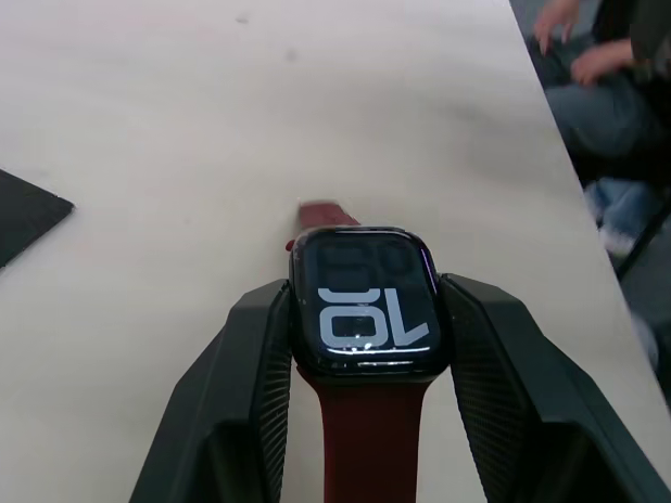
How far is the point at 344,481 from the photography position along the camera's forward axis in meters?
0.091

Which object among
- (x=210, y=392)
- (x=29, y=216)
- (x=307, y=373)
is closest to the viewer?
(x=210, y=392)

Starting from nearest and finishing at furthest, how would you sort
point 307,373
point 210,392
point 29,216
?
point 210,392, point 307,373, point 29,216

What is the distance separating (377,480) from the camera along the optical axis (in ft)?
0.297

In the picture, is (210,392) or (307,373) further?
(307,373)

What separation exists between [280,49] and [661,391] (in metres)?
0.297

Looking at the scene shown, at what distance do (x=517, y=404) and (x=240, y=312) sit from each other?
49 millimetres

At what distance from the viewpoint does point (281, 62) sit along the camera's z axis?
288mm

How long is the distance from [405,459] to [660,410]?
0.152 meters

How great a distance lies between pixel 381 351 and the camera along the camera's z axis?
0.274 ft

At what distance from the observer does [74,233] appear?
17.6 cm

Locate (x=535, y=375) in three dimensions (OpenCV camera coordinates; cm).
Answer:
(2.9, 1.8, 6.1)

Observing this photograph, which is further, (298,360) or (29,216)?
(29,216)

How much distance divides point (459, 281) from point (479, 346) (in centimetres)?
2.2

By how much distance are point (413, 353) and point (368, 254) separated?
0.027 meters

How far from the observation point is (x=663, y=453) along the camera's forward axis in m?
0.163

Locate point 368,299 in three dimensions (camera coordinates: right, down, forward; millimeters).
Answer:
(7, 10, 92)

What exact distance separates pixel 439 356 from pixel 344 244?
34 mm

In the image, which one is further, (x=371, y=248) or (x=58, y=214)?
(x=58, y=214)

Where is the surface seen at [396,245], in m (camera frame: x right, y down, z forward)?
(0.015, -0.001, 0.103)

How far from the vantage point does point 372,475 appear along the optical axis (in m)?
0.090

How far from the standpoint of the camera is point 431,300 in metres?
0.092

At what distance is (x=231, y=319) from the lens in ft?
0.257
